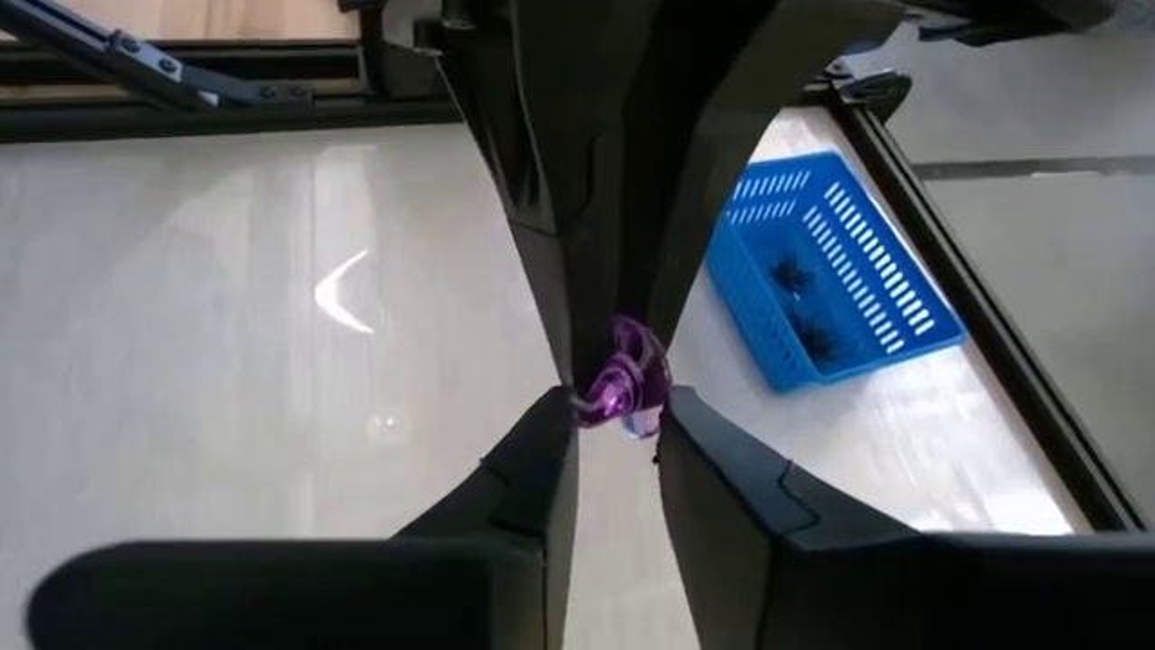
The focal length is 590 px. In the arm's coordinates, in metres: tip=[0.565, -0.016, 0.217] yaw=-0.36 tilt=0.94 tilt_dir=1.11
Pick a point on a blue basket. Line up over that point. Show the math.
Blue basket: at (867, 271)
Going straight down, the gripper lands at: (632, 424)
Gap right in the picture ≈ 0.212 m
Gap up in the picture ≈ 0.198 m
Picture right, in the arm's axes = (cos(yaw), sin(yaw)) = (cos(-0.36), sin(-0.36)) = (0.936, -0.352)
Picture up, in the arm's axes = (-sin(yaw), cos(yaw)) = (0.352, 0.936)
Move = gap right × picture right + gap up × picture up = 0.212 × (0.936, -0.352) + 0.198 × (0.352, 0.936) = (0.268, 0.111) m
Target = tip + move = (0.565, -0.016) + (0.268, 0.111) = (0.833, 0.095) m
Distance to move = √(0.268² + 0.111²) = 0.290 m
Lined up already (within 0.02 m)? 0.290 ≥ 0.02, so no
